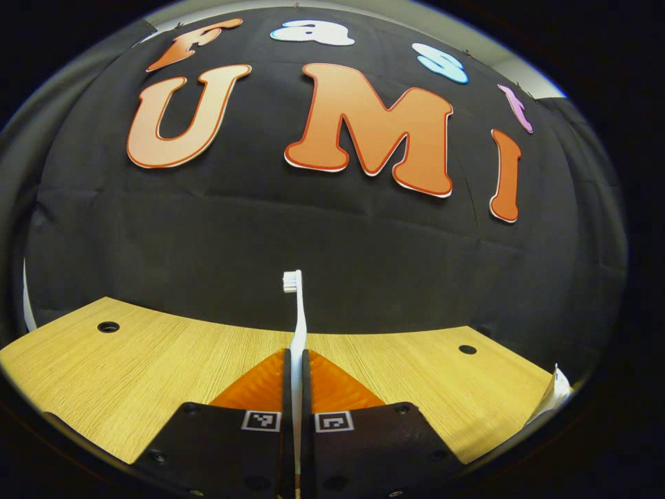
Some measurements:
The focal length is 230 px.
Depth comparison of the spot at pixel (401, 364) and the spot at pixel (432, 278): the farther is the spot at pixel (432, 278).
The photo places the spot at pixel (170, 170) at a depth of 35 centimeters.
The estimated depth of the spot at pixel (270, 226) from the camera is 42 centimeters.
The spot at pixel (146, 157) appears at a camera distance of 32 centimeters.
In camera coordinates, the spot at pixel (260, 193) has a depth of 40 centimeters.
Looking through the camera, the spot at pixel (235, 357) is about 35 centimeters away.
